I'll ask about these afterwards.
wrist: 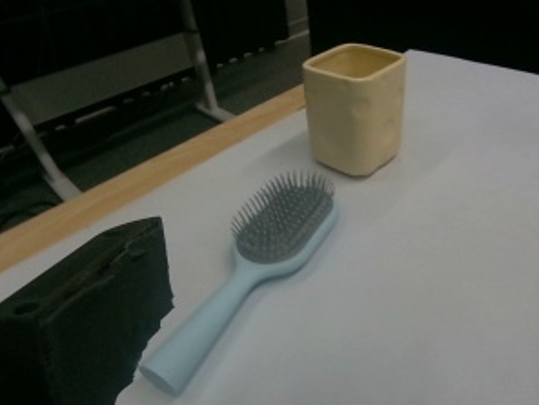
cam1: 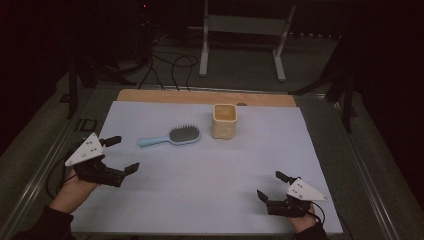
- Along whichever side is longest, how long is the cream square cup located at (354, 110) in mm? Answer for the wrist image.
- 140 mm.
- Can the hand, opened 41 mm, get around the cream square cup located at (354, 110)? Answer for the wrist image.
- Nope.
